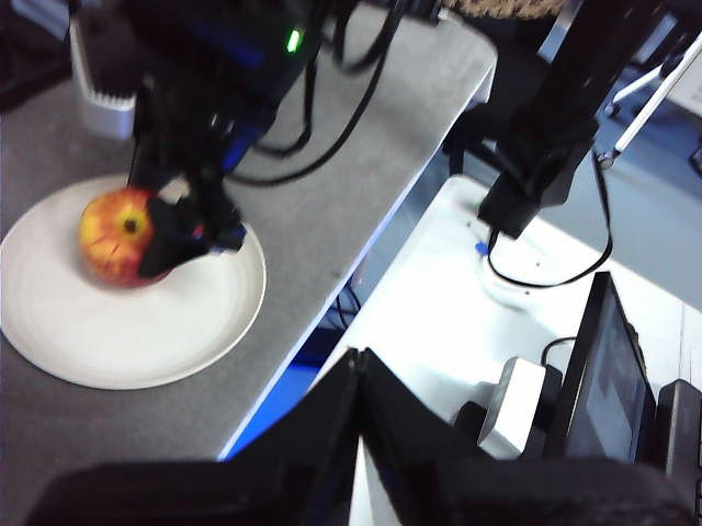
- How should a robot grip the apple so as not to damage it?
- Gently, around its sides, without squeezing hard.
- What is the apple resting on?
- The apple is resting on a round white plate.
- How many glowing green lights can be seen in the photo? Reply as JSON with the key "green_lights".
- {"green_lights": 1}
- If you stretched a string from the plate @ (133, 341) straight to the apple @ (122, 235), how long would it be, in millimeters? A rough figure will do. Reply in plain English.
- The distance is about 81 mm.
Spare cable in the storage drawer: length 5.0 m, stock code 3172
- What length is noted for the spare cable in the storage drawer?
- The spare cable is noted as 5.0 m long.
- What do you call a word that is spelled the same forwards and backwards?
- A palindrome
